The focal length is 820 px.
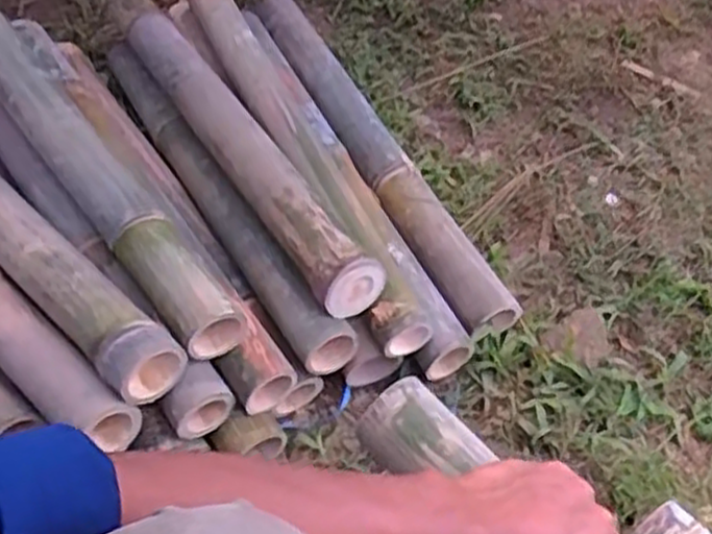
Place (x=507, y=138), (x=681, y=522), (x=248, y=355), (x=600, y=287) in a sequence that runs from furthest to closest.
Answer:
(x=507, y=138) → (x=600, y=287) → (x=248, y=355) → (x=681, y=522)

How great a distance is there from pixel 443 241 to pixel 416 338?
15.1 centimetres

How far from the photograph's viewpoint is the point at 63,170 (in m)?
0.888

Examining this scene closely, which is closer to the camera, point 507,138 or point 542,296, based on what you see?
point 542,296

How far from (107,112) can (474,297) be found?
20.01 inches

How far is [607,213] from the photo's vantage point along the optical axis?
1032 millimetres

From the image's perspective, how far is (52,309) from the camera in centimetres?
75.2

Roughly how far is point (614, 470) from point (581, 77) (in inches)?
25.64

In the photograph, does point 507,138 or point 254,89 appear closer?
point 254,89

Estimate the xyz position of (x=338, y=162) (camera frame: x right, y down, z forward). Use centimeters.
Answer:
(-2.0, -12.3, 96.7)

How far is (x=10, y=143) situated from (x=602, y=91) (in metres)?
0.804

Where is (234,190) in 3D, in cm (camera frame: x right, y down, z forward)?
(-13.2, -8.3, 90.1)

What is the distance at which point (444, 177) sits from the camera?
1054 mm

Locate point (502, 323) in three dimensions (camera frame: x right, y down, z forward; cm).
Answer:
(16.0, 6.2, 88.4)

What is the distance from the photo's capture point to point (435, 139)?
1.115 meters

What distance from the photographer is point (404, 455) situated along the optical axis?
55.3cm

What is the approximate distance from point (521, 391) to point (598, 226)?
273 millimetres

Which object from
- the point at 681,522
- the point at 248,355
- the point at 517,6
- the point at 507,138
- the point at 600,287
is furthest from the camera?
the point at 517,6

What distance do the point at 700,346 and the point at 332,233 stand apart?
43.5cm

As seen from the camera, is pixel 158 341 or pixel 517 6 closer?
pixel 158 341

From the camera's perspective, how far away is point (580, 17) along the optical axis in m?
1.339

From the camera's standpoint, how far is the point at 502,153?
1.108 m

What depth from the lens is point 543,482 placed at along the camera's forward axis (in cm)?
50.6
